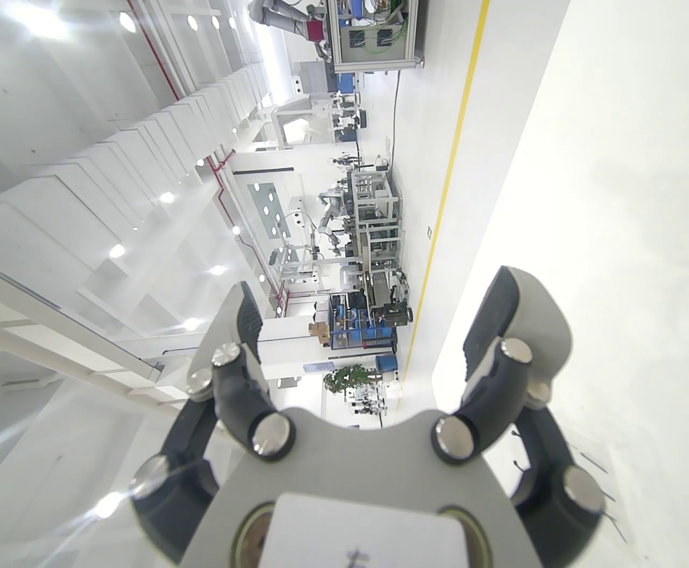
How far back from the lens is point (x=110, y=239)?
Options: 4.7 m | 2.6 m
2.6 m
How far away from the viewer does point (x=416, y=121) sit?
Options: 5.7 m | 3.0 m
3.0 m
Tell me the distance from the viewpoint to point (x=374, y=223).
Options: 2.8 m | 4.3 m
4.3 m
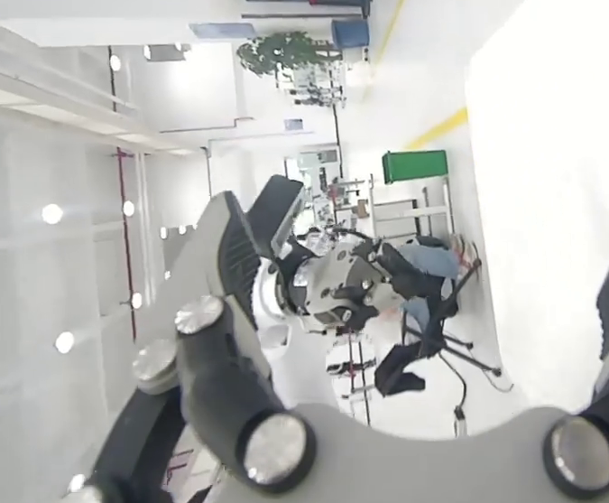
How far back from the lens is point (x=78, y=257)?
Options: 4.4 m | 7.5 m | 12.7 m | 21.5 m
7.5 m
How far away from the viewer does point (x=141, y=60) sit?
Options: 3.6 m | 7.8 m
7.8 m
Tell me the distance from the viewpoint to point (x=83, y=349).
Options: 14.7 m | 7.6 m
7.6 m
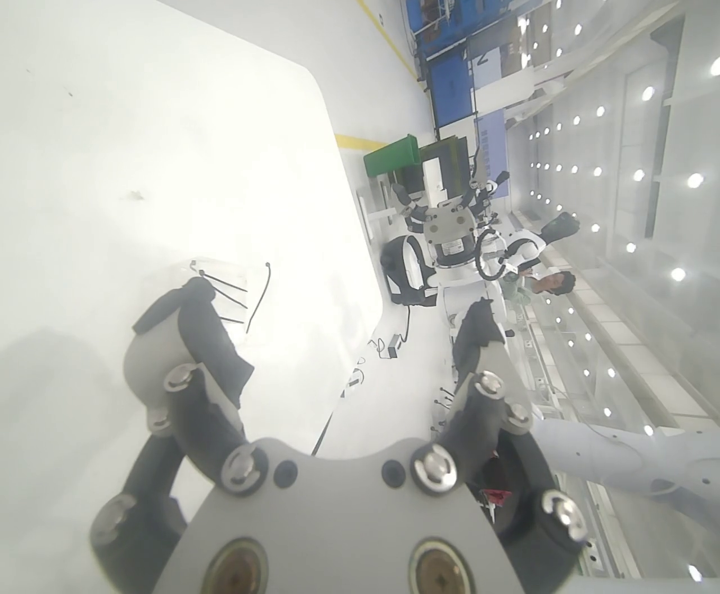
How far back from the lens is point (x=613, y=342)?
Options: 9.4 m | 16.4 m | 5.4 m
5.4 m
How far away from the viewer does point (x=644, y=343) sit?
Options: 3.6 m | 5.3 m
5.3 m
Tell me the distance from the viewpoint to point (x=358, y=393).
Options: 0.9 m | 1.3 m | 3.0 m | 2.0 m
2.0 m
